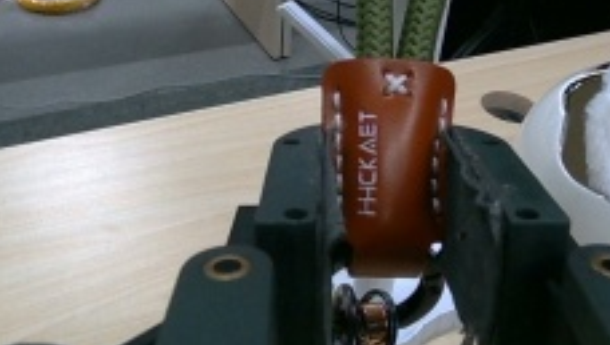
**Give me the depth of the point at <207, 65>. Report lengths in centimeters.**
Estimated at 175.5 centimeters.

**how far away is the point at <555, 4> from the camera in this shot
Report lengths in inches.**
Roughly 53.3 inches from the viewpoint.

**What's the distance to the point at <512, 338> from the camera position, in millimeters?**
About 78 millimeters from the camera.

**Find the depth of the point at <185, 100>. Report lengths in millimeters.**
1605 millimeters.

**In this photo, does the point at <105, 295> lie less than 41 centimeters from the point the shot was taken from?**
yes

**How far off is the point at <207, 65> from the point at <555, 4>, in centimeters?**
Straight line: 99.0 centimeters.

